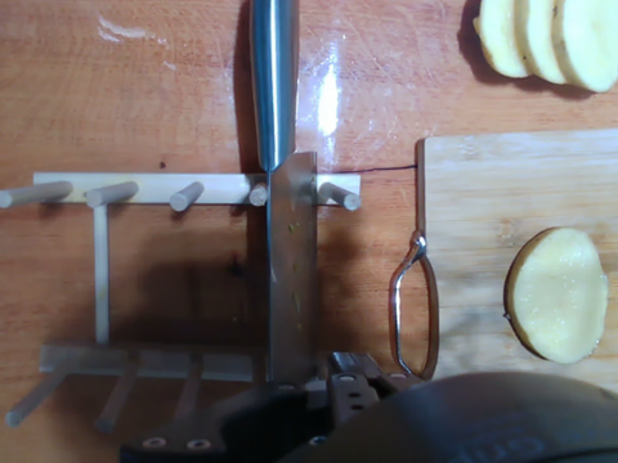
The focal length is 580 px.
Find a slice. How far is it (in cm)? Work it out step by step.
Pixel: (556, 295)
Edge pixels: (555, 228), (555, 362)
Size in pixels = 362 - 228 = 134 px
Real size ≈ 8.7 cm
Distance = focal length · real size / size in pixels = 580 · 8.7 / 134 = 37.7 cm
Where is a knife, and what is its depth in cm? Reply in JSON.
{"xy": [291, 269], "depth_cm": 32.8}
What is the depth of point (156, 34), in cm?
38.3
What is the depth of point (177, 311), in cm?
40.3
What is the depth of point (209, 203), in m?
0.395
